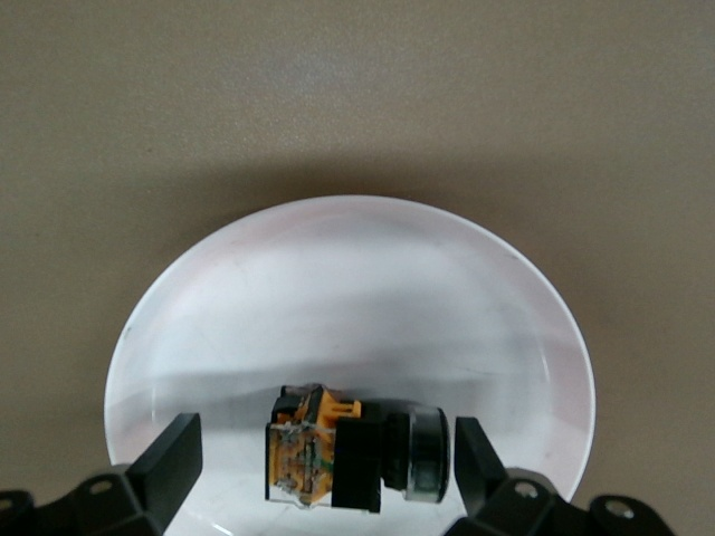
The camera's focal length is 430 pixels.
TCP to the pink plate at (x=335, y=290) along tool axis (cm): 0.8
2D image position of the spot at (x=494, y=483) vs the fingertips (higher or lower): lower
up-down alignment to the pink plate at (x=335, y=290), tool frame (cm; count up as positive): 5.1
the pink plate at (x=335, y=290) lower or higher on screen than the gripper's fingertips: higher
